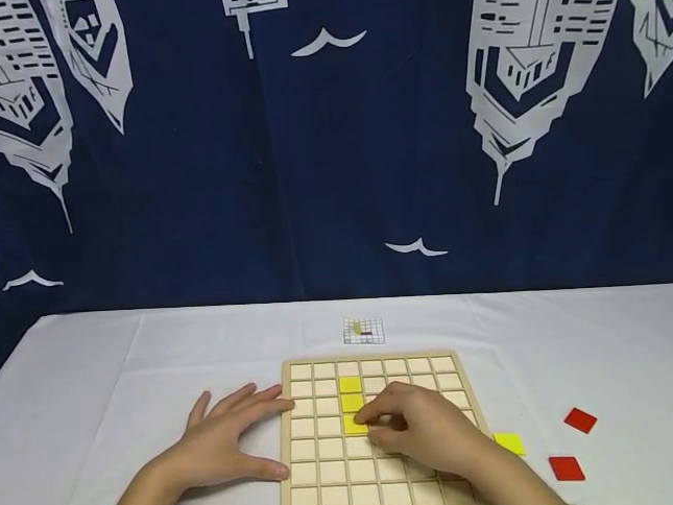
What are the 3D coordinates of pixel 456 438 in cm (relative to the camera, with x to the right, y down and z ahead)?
(10.5, 18.3, 44.0)

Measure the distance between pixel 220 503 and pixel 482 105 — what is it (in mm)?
538

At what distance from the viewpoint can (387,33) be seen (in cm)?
52.6

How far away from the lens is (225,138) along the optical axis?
57.0 cm

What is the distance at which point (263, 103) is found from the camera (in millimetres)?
552

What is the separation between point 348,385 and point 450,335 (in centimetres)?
16.7

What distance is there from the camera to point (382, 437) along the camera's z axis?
49.3cm

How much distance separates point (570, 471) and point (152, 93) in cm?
60.0

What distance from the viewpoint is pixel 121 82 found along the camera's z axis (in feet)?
1.66

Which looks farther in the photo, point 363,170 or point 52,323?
point 52,323

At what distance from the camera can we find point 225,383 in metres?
0.60

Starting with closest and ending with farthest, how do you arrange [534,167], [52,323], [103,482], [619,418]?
1. [103,482]
2. [619,418]
3. [534,167]
4. [52,323]

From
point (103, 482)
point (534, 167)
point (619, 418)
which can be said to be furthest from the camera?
point (534, 167)

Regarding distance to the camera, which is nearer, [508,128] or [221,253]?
[508,128]

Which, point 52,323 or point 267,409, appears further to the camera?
point 52,323

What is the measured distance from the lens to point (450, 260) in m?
0.72

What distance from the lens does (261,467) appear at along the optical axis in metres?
0.48

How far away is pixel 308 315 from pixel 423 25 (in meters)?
0.43

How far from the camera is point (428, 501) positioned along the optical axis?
468 mm

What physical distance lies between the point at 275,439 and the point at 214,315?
0.845 feet

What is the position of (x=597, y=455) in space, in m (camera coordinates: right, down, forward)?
(0.260, 0.226, 0.510)

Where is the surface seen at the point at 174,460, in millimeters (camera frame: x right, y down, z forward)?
(-150, 215, 444)

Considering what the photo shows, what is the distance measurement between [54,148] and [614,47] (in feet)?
2.03
